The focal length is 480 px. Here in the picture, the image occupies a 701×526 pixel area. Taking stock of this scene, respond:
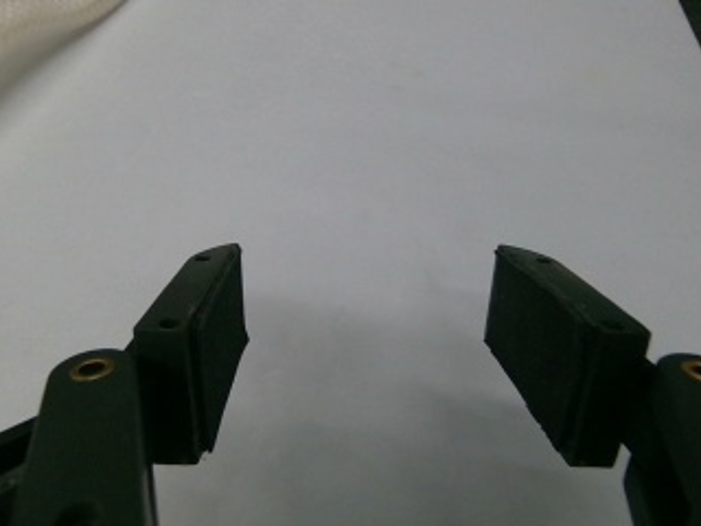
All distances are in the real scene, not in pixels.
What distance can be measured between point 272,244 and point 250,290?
19 mm

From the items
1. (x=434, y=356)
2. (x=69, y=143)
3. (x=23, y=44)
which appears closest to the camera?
(x=434, y=356)

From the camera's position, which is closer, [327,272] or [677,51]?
[327,272]

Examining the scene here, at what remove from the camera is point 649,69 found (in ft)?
0.681

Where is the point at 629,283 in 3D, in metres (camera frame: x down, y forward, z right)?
(0.006, 0.141, 0.080)

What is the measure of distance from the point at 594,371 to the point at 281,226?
0.110 metres

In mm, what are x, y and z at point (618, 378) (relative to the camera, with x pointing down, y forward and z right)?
(17, 70, 38)

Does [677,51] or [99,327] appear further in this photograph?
[677,51]

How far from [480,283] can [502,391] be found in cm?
3.3

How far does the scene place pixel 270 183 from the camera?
17.3 cm

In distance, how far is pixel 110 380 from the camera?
63 mm

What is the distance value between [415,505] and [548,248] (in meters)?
0.086

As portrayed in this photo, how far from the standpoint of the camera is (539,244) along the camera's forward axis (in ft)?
0.495

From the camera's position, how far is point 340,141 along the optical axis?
0.610 ft

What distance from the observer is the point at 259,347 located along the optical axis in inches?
5.19

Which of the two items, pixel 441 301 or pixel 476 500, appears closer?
pixel 476 500

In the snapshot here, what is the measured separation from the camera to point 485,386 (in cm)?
12.3

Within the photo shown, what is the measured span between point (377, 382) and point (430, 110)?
12.0 cm

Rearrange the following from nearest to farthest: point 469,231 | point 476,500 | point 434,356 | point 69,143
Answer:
1. point 476,500
2. point 434,356
3. point 469,231
4. point 69,143

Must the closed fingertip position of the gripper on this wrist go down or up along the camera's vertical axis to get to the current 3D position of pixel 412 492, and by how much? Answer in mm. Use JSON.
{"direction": "down", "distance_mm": 45}

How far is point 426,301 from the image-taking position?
0.139 meters

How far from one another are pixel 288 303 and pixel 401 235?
43 mm

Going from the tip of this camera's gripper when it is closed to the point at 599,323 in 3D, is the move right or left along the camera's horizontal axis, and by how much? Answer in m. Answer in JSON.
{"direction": "right", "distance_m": 0.033}

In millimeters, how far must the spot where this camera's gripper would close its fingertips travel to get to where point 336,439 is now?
37

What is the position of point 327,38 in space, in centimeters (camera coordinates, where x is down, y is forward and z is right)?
(-11.1, 23.5, -1.2)

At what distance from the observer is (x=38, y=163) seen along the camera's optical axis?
7.33 inches

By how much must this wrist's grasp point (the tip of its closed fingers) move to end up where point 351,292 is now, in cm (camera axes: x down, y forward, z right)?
(0.2, 3.0, -0.3)
